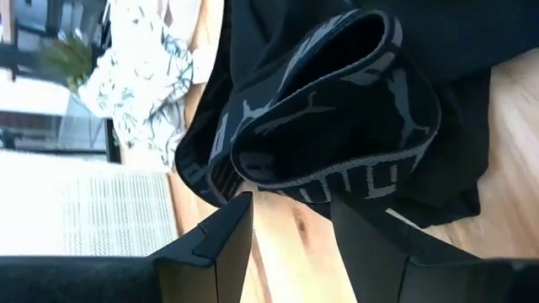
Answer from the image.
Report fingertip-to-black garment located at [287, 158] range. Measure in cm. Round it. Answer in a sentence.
The distance separating the black garment located at [287, 158] from the fingertips is 3 centimeters.

